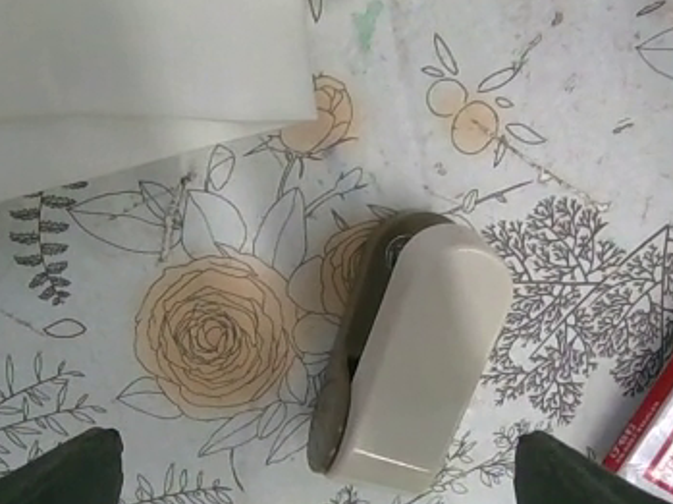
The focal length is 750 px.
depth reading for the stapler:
0.148 m
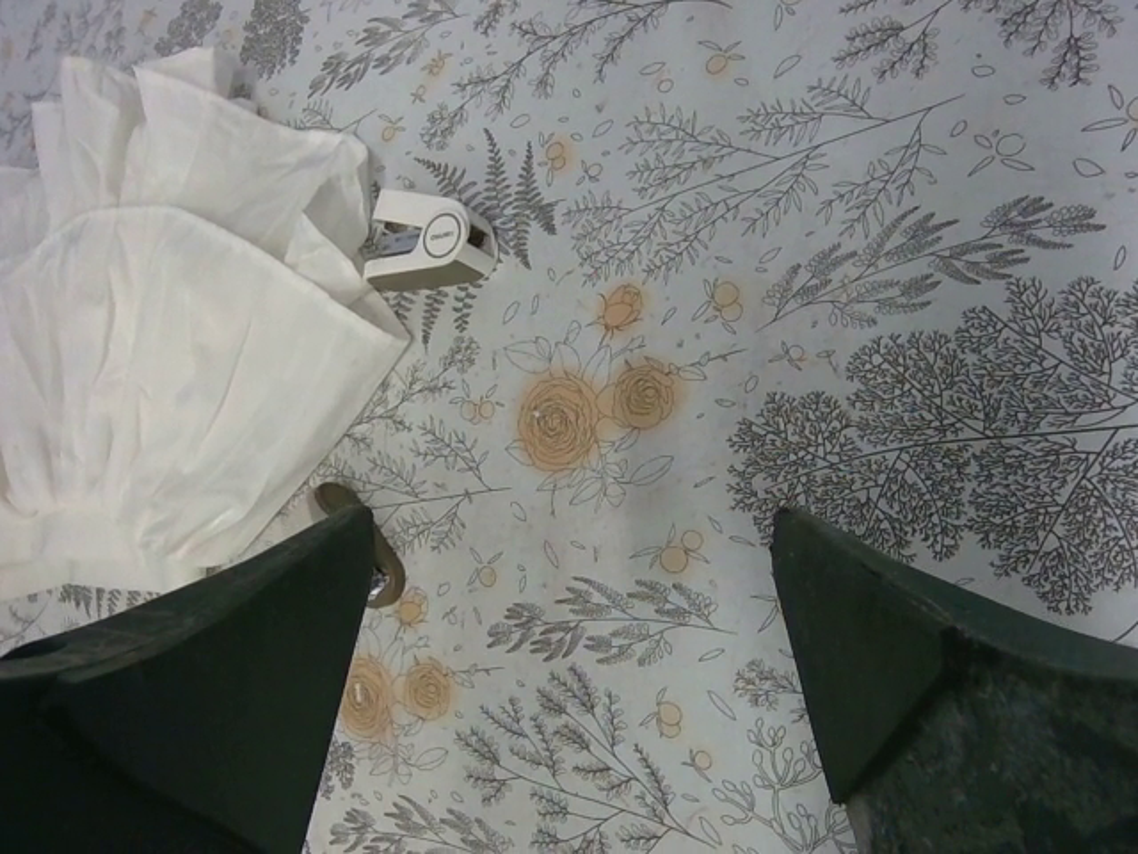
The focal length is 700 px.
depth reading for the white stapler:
0.308 m
